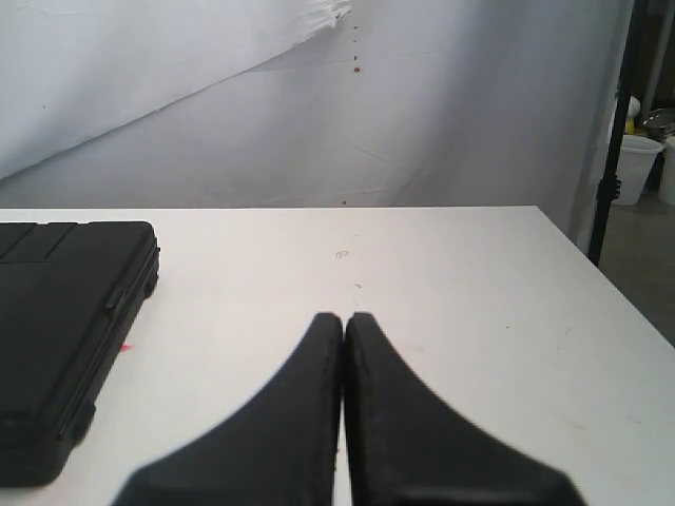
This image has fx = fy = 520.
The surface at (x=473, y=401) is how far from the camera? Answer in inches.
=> It's roughly 15.5 inches from the lens.
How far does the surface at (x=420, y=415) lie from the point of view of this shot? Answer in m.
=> I'd say 0.074 meters.
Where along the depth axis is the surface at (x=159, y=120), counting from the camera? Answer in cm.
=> I'd say 92.0 centimeters.
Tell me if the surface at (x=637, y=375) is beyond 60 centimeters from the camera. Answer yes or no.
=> no
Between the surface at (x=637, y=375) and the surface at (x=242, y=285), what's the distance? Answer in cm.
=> I get 36.1 centimeters.
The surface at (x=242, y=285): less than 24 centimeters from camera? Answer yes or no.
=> no
